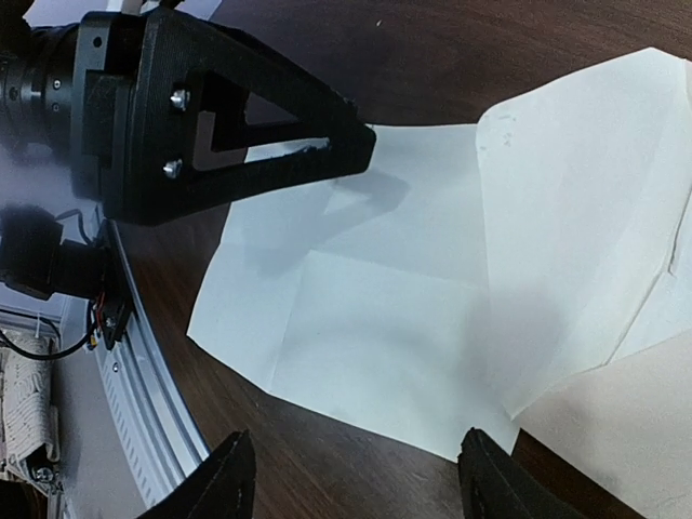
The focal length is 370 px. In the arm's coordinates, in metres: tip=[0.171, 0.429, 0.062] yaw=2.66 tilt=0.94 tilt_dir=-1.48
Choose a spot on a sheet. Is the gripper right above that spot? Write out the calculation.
Sheet: at (342, 300)
Where the gripper would land: (431, 431)
Offset right in the picture ≈ -0.040 m
Offset up in the picture ≈ 0.058 m
Picture right, in the arm's axes = (cos(yaw), sin(yaw)) = (cos(2.66), sin(2.66)) = (-0.886, 0.463)
Picture up, in the arm's axes = (-sin(yaw), cos(yaw)) = (-0.463, -0.886)
Move = offset right * picture right + offset up * picture up = -0.040 * (-0.886, 0.463) + 0.058 * (-0.463, -0.886) = (0.009, -0.070) m
New position = tip + move = (0.171, 0.429) + (0.009, -0.070) = (0.180, 0.359) m
Length of the move = sqrt(0.009^2 + (-0.070)^2) = 0.071 m
Lined up (within 0.02 m)? 0.071 >= 0.02, so no
